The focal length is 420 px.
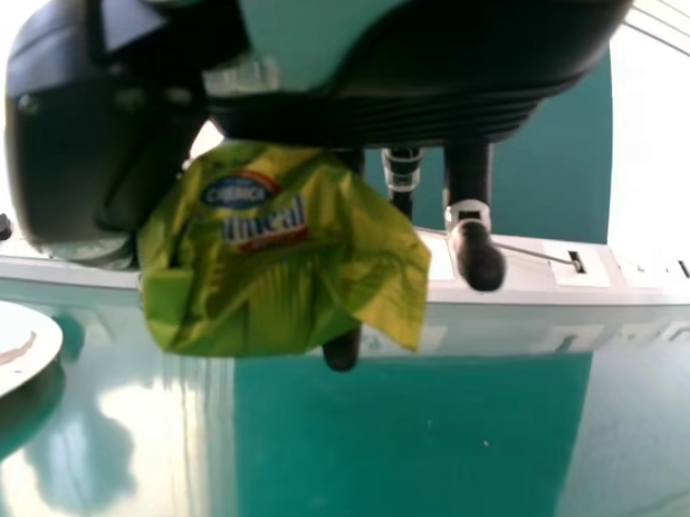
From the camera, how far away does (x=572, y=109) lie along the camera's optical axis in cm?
66.2

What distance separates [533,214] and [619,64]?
384 millimetres

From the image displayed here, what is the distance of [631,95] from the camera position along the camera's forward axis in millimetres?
688

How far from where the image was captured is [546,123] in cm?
65.8

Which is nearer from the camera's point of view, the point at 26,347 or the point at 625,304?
the point at 26,347

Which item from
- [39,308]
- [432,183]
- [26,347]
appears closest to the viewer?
[26,347]

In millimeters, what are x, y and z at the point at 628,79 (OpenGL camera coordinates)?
(563, 361, -682)

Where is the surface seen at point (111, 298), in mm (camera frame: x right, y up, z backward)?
(-260, -44, -429)

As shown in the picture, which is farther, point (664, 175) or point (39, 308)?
point (664, 175)

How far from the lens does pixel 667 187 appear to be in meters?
0.721

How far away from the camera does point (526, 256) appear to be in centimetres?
60.1

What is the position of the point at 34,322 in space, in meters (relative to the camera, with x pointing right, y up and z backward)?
(-0.227, -0.046, -0.257)

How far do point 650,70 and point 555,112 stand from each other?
0.996ft

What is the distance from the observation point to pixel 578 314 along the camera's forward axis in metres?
0.538

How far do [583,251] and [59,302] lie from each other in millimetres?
767

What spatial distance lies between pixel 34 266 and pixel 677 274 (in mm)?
1055

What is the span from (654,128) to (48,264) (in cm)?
109.0

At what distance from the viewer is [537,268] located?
0.594 m

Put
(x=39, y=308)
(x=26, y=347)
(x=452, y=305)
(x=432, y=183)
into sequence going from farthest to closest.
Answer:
(x=432, y=183), (x=452, y=305), (x=39, y=308), (x=26, y=347)

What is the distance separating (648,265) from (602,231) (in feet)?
0.351

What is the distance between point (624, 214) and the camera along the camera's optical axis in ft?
2.319

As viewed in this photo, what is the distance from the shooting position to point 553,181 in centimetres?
67.0

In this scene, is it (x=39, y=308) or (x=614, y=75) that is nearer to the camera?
(x=39, y=308)
